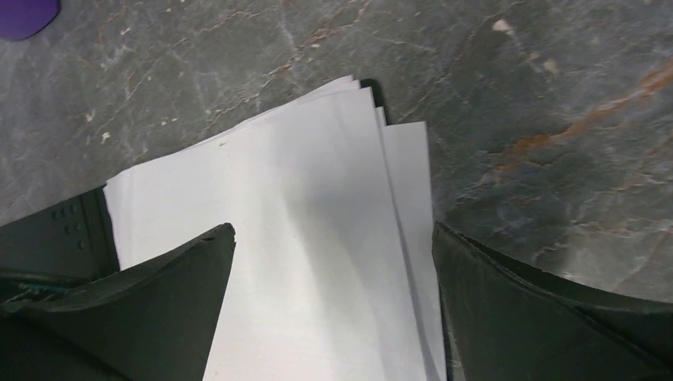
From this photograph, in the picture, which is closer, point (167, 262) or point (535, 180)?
point (167, 262)

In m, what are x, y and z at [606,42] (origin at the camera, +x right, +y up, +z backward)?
(0.098, 0.054, -0.123)

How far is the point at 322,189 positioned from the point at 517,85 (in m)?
0.099

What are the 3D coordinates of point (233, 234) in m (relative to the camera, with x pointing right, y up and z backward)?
(-0.044, -0.019, -0.151)

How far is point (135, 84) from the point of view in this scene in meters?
0.236

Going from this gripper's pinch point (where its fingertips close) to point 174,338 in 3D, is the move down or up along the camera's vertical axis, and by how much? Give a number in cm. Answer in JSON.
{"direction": "down", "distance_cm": 2.4}

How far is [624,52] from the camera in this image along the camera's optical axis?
121mm

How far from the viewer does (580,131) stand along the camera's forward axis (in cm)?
12.8

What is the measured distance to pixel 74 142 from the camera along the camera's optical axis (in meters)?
0.272

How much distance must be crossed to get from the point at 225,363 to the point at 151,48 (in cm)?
21.2

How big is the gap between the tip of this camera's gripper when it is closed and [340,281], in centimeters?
4.0

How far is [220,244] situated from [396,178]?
83 mm

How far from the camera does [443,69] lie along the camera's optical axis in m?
0.148

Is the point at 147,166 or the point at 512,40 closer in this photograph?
the point at 512,40

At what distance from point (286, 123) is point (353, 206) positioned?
2.29 inches

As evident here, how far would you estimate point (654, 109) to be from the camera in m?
0.118

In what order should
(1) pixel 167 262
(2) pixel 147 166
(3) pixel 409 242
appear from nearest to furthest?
1. (1) pixel 167 262
2. (3) pixel 409 242
3. (2) pixel 147 166

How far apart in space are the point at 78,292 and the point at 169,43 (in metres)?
0.190

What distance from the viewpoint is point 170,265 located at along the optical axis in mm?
96

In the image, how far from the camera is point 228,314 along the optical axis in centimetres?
21.2

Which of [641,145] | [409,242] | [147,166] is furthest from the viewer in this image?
[147,166]

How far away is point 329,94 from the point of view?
17.2 centimetres

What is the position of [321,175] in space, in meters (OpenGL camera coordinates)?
(-0.007, 0.009, -0.177)

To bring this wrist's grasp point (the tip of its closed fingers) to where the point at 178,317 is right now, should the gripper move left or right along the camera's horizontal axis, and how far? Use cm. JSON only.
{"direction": "left", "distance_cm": 4.4}

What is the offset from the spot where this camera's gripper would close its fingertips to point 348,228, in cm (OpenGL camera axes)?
(0.8, -0.1, -2.3)

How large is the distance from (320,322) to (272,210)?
0.217 feet
